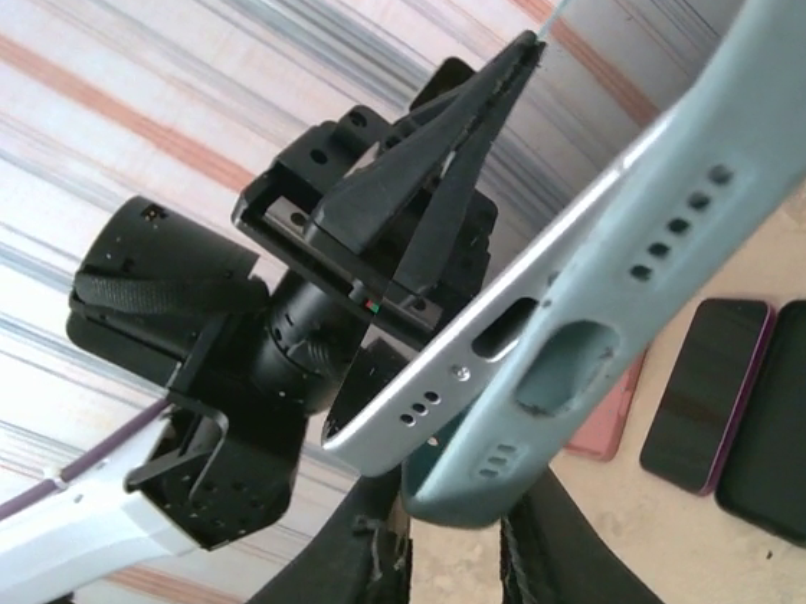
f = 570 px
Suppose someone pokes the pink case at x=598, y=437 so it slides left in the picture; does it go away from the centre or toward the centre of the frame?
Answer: toward the centre
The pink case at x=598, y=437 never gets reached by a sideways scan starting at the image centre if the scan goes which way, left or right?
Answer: left
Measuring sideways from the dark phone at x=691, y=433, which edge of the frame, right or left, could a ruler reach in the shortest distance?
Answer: right
